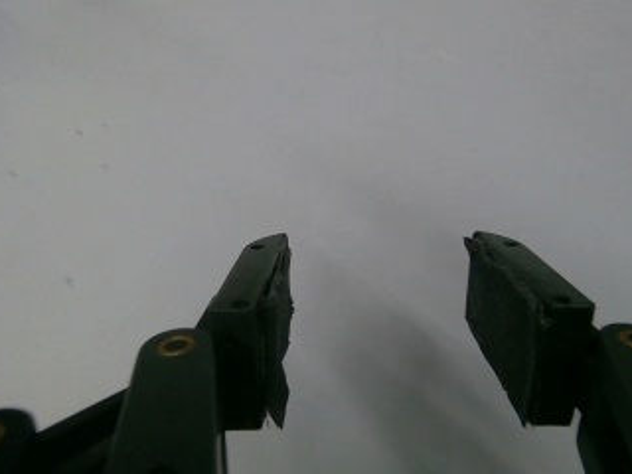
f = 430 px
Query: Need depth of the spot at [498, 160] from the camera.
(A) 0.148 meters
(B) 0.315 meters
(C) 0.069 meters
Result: A
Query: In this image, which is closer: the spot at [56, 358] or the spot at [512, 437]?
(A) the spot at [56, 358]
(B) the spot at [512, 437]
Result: B
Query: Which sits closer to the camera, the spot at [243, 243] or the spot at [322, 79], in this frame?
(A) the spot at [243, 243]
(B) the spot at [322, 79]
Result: A
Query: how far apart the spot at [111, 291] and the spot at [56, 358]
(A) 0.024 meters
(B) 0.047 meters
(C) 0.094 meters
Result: A
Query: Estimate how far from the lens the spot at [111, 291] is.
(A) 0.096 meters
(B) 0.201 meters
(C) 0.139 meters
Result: C
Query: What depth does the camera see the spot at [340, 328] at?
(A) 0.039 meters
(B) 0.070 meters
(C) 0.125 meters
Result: C
